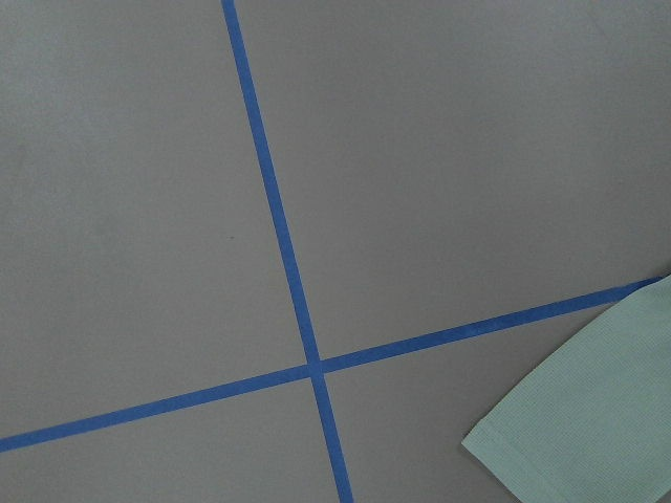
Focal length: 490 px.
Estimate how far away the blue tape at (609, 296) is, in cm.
36.1
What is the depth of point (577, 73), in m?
0.375
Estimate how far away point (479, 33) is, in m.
0.383
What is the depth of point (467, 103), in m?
0.378
